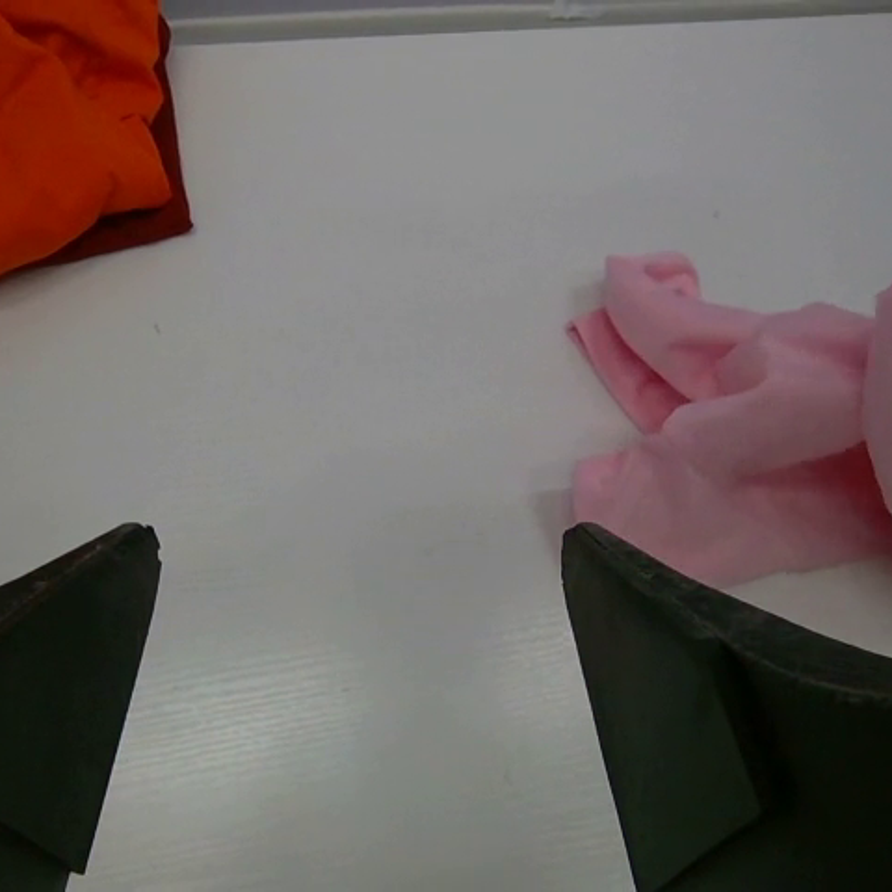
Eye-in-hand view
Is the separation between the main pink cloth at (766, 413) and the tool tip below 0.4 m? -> yep
